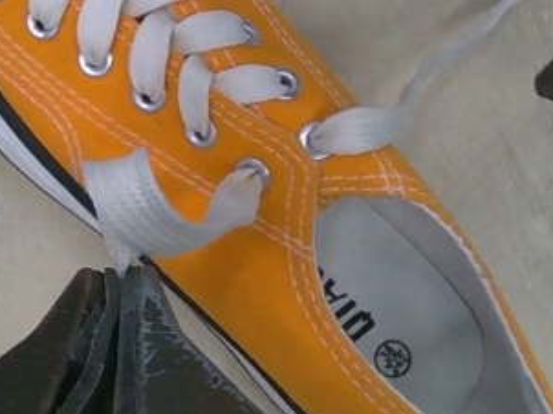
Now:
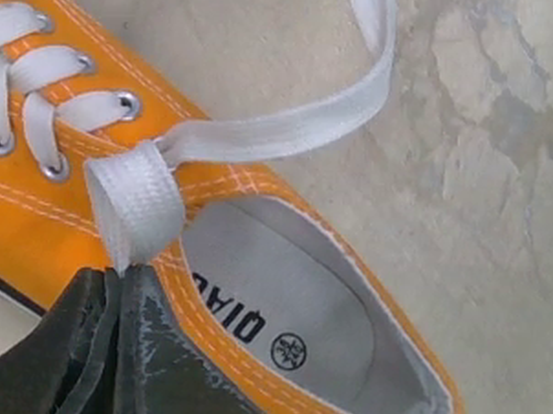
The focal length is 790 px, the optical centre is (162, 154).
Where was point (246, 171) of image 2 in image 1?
[396, 172]
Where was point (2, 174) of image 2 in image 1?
[146, 131]
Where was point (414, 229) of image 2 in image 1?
[541, 259]
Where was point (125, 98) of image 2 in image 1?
[285, 76]
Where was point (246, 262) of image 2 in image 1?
[366, 261]
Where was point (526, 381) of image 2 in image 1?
out of view
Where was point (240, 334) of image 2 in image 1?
[348, 332]
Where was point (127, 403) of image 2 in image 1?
on the gripper
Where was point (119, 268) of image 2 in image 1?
on the gripper
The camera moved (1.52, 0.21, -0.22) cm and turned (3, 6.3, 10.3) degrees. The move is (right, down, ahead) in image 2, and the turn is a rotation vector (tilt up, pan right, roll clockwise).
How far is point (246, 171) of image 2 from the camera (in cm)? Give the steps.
Match in image 1: (396, 172)
Lens distortion: small
Corrected for the turn = (396, 172) rotated by (-3, -6.3, -10.3) degrees = (308, 179)
Parallax in x = 308 - 246 = 62 px
Pixels from centre = 308 - 162 = 146 px
Depth = (focal length * move right - pixels from centre * move ahead) / parallax = (790 * 1.52 - 146 * (-0.22)) / 62 = (1200.8 - (-32.12)) / 62 = 1232.92 / 62 = 19.9 cm
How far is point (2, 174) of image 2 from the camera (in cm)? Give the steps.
Match in image 1: (146, 131)
Lens distortion: small
Corrected for the turn = (146, 131) rotated by (-3, -6.3, -10.3) degrees = (59, 183)
Parallax in x = 59 - 2 = 57 px
Pixels from centre = 59 - 162 = -103 px
Depth = (focal length * move right - pixels from centre * move ahead) / parallax = (790 * 1.52 - (-103) * (-0.22)) / 57 = (1200.8 - 22.66) / 57 = 1178.14 / 57 = 20.7 cm
